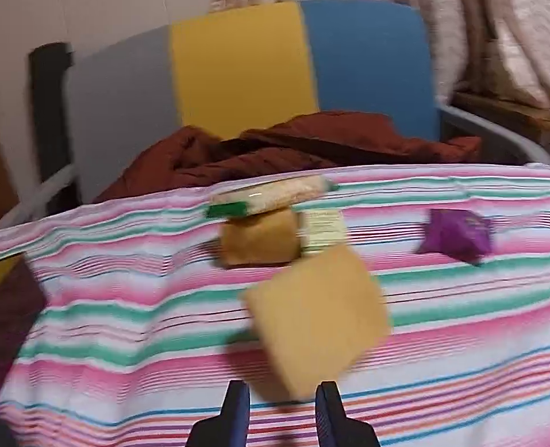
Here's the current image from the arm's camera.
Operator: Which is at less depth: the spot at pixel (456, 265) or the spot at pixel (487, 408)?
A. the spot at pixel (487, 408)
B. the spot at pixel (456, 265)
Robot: A. the spot at pixel (487, 408)
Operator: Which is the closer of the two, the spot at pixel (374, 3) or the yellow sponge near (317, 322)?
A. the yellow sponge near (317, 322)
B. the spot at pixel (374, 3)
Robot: A. the yellow sponge near (317, 322)
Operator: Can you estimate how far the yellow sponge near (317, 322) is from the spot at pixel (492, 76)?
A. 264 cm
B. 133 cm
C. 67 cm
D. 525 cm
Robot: B. 133 cm
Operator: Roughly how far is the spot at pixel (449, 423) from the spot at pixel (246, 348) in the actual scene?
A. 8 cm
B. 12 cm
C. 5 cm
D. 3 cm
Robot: B. 12 cm
